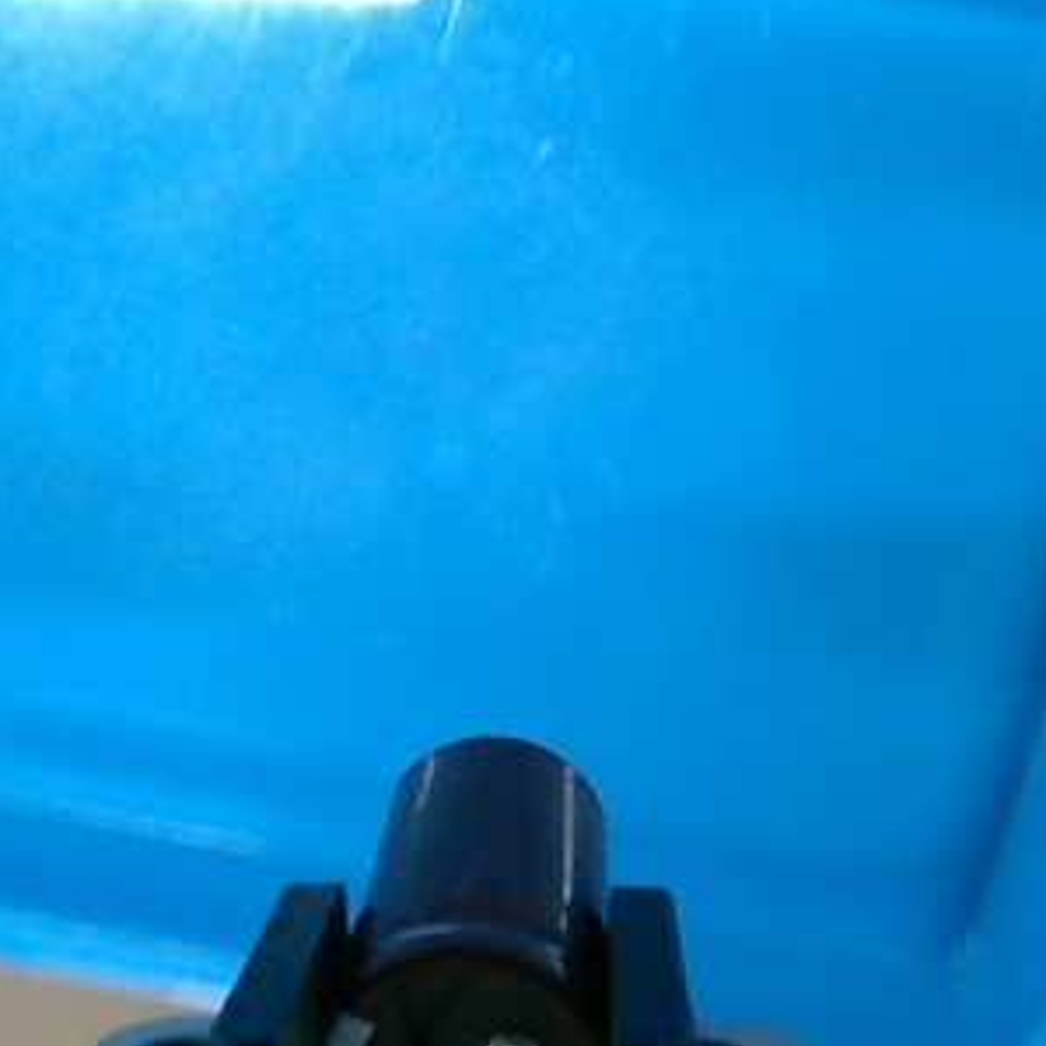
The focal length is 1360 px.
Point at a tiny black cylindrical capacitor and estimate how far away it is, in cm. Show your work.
Location: (470, 1030)
Opposite edges: (355, 960), (603, 960)
Size in the image = 603 - 355 = 248 px
True size ≈ 2.6 cm
Distance from the camera = focal length · true size / size in the image = 1360 · 2.6 / 248 = 14.3 cm
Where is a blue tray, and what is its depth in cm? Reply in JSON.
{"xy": [309, 257], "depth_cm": 28.4}
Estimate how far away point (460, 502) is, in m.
0.301
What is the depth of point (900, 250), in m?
0.277
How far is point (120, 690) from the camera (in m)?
0.323
